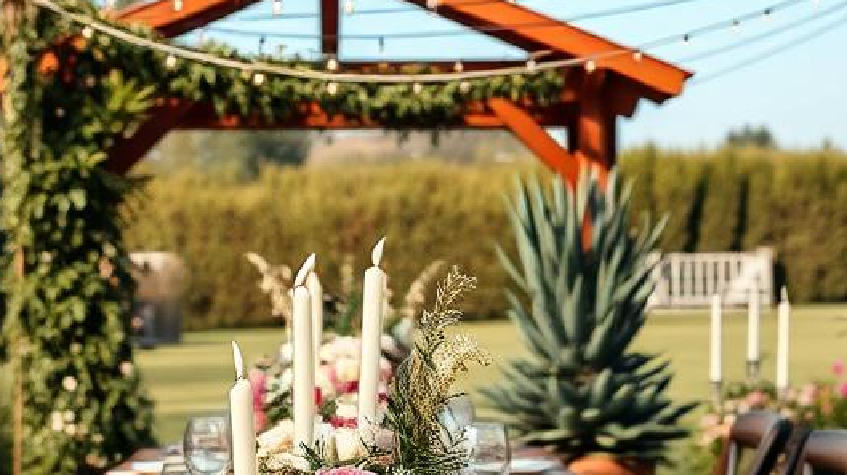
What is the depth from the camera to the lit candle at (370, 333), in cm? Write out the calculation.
Opposite edges: (379, 239), (369, 428)
Real span across the line of sight ≈ 20.6 cm
Span in the image = √((379 − 369)² + (428 − 239)²) = 189 px
Focal length ≈ 1800 px
Depth = focal length × real span / span in the image = 1800 × 20.6 / 189 = 196.2 cm
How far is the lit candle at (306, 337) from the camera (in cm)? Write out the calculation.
Opposite edges: (306, 256), (306, 444)
Real span across the line of sight ≈ 19.7 cm
Span in the image = 444 − 256 = 188 px
Depth = focal length × real span / span in the image = 1800 × 19.7 / 188 = 188.6 cm
